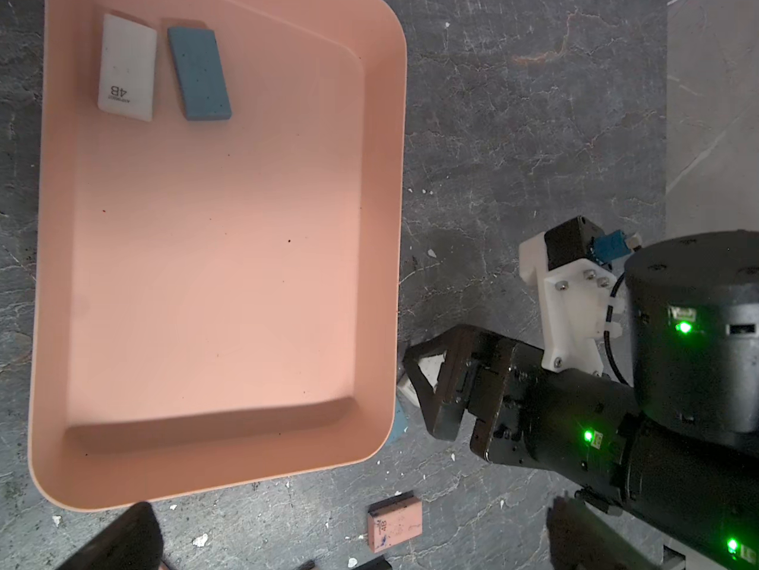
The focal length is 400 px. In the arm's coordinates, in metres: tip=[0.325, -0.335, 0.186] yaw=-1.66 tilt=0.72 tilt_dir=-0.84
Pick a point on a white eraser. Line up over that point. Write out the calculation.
White eraser: pixel (129, 40)
Where the gripper would land: (215, 404)
Error right in the image ≈ -0.046 m
Error up in the image ≈ 0.182 m
Image right, in the arm's axes = (cos(yaw), sin(yaw)) = (cos(-1.66), sin(-1.66)) = (-0.089, -0.996)
Image up, in the arm's axes = (-sin(yaw), cos(yaw)) = (0.996, -0.089)
Move = error right * image right + error up * image up = -0.046 * (-0.089, -0.996) + 0.182 * (0.996, -0.089) = (0.185, 0.030) m
New position = tip + move = (0.325, -0.335) + (0.185, 0.030) = (0.510, -0.305) m
Length of the move = sqrt(0.185^2 + 0.030^2) = 0.187 m
Lined up to begin with (within 0.02 m)? 0.187 >= 0.02, so no
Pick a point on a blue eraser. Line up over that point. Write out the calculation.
Blue eraser: pixel (193, 43)
Where the gripper would land: (215, 404)
Error right in the image ≈ -0.016 m
Error up in the image ≈ 0.188 m
Image right, in the arm's axes = (cos(yaw), sin(yaw)) = (cos(-1.66), sin(-1.66)) = (-0.089, -0.996)
Image up, in the arm's axes = (-sin(yaw), cos(yaw)) = (0.996, -0.089)
Move = error right * image right + error up * image up = -0.016 * (-0.089, -0.996) + 0.188 * (0.996, -0.089) = (0.189, -0.001) m
New position = tip + move = (0.325, -0.335) + (0.189, -0.001) = (0.514, -0.336) m
Length of the move = sqrt(0.189^2 + (-0.001)^2) = 0.189 m
Lined up to begin with (within 0.02 m)? 0.189 >= 0.02, so no
